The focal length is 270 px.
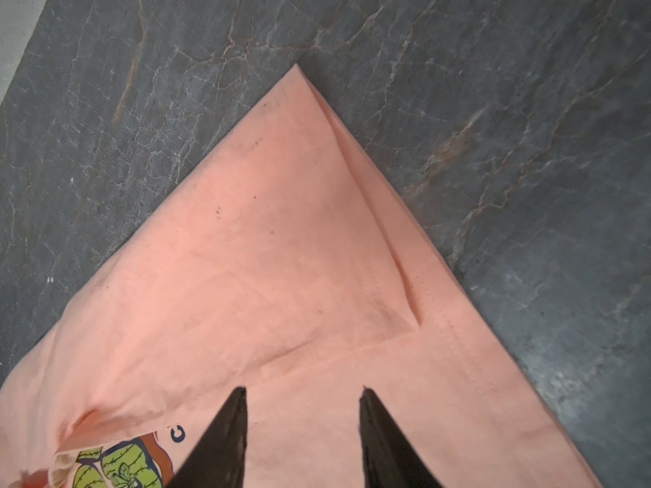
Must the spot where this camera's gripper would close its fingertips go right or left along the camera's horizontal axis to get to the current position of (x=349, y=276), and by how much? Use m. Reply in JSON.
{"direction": "right", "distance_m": 0.023}

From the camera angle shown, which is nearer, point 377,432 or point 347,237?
point 377,432

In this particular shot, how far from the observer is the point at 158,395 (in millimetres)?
220

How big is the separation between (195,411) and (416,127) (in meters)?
0.246

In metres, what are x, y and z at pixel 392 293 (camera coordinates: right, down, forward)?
(0.037, 0.026, 0.160)

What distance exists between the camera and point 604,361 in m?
0.133

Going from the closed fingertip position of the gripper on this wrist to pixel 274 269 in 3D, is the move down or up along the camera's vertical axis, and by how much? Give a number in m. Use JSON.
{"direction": "up", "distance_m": 0.034}

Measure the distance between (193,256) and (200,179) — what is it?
0.055 meters

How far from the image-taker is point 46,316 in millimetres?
278

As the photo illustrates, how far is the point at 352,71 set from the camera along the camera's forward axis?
164mm

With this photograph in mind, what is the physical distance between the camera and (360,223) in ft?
0.532

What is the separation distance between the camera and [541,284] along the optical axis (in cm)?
13.9

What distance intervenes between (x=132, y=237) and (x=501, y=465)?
0.941 feet

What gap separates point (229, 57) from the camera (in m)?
0.191

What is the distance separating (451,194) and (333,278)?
78 millimetres

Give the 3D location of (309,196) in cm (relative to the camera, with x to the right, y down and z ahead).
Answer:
(-1.1, -2.8, 17.2)

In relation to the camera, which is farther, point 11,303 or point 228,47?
point 11,303

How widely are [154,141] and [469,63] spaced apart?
8.95 inches

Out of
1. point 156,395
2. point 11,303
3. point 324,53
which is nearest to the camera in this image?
point 324,53

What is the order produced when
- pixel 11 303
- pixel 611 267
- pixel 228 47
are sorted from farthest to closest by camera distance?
1. pixel 11 303
2. pixel 228 47
3. pixel 611 267

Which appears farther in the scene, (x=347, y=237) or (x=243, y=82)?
(x=243, y=82)

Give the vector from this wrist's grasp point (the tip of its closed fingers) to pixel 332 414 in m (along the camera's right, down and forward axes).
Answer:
(0.013, 0.050, 0.080)

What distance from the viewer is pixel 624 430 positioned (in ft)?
0.432

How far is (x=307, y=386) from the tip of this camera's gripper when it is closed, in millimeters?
92

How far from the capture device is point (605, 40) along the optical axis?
0.130 meters

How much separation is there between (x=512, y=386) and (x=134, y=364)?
27.2 cm

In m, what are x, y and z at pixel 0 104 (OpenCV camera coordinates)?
(-0.401, -0.162, 0.303)
